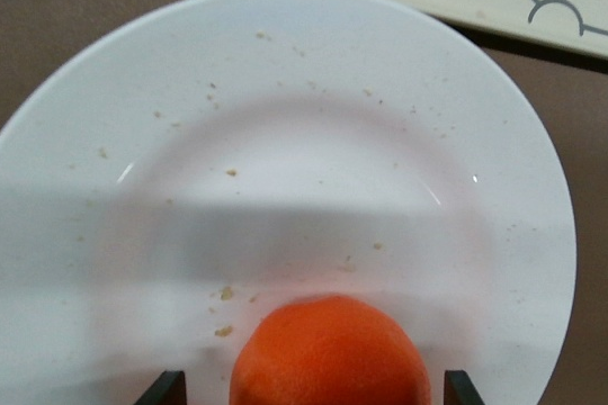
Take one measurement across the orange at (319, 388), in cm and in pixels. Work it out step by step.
Actual span: about 7.1 cm
Opposite edges: (230, 388), (429, 388)
Span in pixels = 429 - 230 = 199 px
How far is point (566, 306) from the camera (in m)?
0.20
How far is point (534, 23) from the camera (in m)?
0.19
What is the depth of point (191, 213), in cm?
16.4
